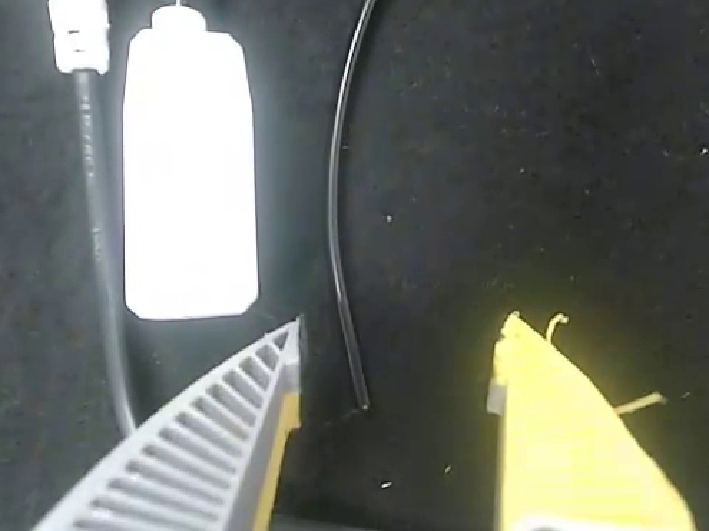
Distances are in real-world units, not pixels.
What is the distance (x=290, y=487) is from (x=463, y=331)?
0.051 metres

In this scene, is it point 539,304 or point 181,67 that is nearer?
point 181,67

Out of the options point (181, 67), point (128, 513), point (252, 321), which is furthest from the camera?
point (252, 321)

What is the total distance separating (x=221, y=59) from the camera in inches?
4.79

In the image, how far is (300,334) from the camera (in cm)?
13.3

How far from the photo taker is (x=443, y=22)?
0.505 ft

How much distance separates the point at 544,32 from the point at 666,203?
51mm

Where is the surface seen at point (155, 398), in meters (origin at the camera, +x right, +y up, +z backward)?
(-0.042, -0.028, -0.139)

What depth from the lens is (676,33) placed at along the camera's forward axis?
16.2 centimetres

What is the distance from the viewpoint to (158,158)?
117 mm

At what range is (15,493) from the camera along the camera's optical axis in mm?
134

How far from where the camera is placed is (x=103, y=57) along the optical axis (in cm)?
13.5

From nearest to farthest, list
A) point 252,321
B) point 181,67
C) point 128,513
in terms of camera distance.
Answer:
point 128,513
point 181,67
point 252,321

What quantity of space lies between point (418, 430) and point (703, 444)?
0.069m

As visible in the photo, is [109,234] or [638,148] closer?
[109,234]

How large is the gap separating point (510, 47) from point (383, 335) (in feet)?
0.249

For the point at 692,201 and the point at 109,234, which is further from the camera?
the point at 692,201

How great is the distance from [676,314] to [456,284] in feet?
0.180

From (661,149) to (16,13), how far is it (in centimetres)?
15.1

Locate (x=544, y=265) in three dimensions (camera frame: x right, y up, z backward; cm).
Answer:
(4.5, 0.0, -15.2)

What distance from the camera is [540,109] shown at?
0.510ft

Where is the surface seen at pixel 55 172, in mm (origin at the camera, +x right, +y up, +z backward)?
(-63, 20, -139)

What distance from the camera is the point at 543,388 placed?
0.110 metres
